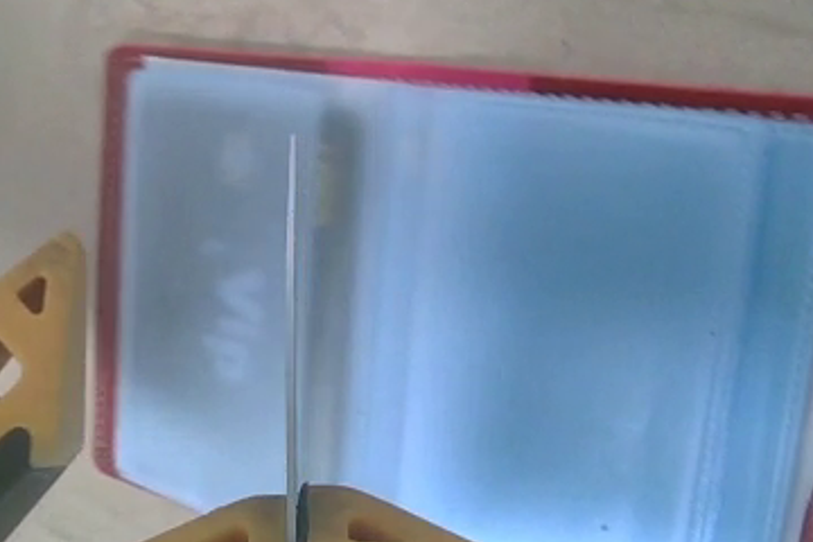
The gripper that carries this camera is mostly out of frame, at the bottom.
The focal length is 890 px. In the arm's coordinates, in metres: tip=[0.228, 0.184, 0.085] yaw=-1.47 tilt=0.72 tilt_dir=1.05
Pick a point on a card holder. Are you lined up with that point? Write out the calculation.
Card holder: at (552, 330)
Where the gripper would land if lowered straight down: (543, 392)
Error right in the image ≈ 0.001 m
Error up in the image ≈ 0.011 m
Image right, in the arm's axes = (cos(yaw), sin(yaw)) = (cos(-1.47), sin(-1.47)) = (0.101, -0.995)
Image up, in the arm's axes = (-sin(yaw), cos(yaw)) = (0.995, 0.101)
Move = error right × image right + error up × image up = 0.001 × (0.101, -0.995) + 0.011 × (0.995, 0.101) = (0.011, 0.000) m
New position = tip + move = (0.228, 0.184) + (0.011, 0.000) = (0.239, 0.184) m
Length of the move = √(0.011² + 0.000²) = 0.011 m
Lined up (within 0.02 m)? 0.011 < 0.02, so yes
